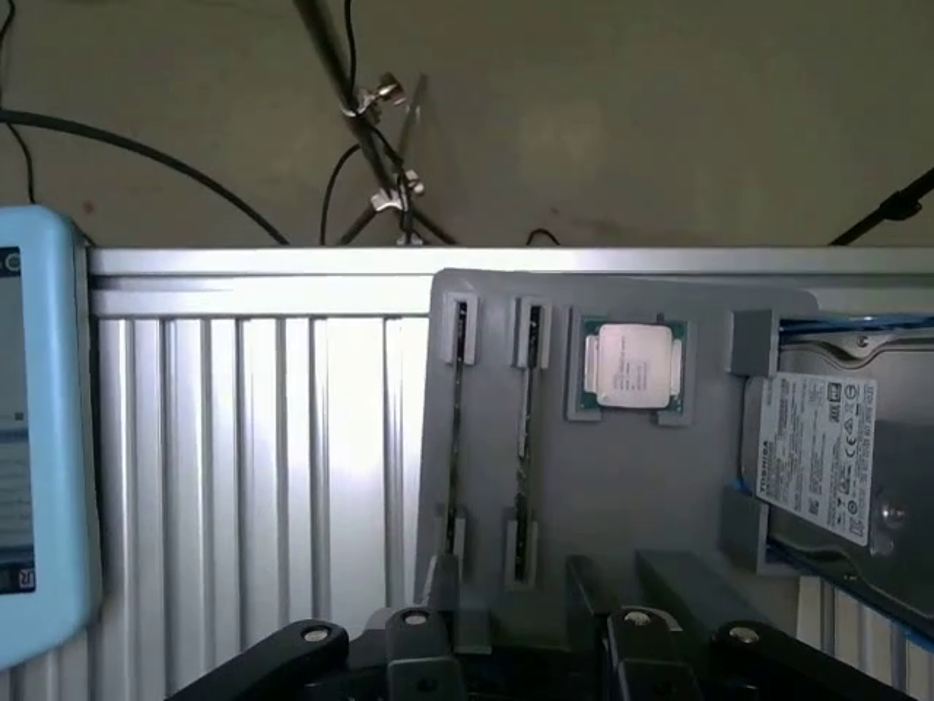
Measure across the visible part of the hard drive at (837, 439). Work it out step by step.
Physical size ~ 10.1 cm
Endpoints: (837, 332), (837, 584)
Size in the image = 584 - 332 = 252 px
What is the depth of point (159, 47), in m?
1.142
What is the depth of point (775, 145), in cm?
115.7
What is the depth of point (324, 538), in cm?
30.9
